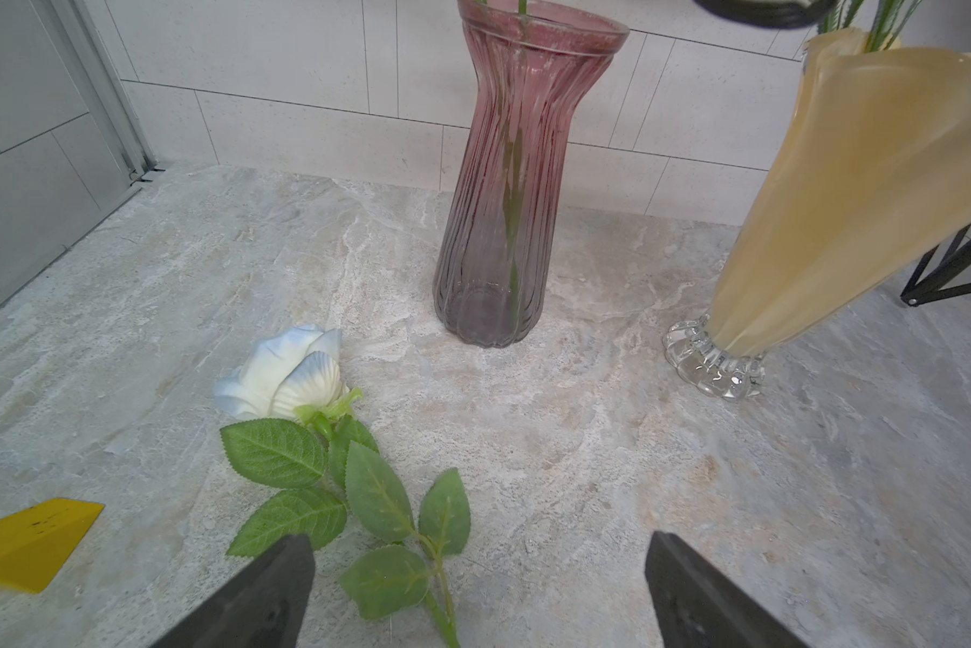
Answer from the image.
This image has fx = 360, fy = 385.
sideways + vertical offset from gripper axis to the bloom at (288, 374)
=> 11.3 cm left, then 2.5 cm down
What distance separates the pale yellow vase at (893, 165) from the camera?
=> 18.4 cm
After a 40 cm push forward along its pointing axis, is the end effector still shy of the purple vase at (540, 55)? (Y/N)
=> N
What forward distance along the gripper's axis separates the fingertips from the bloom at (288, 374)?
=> 11.7 cm
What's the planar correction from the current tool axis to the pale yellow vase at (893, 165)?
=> 20.9 cm right, then 7.8 cm up
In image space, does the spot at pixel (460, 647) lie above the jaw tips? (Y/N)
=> N
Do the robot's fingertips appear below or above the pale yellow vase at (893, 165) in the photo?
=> below
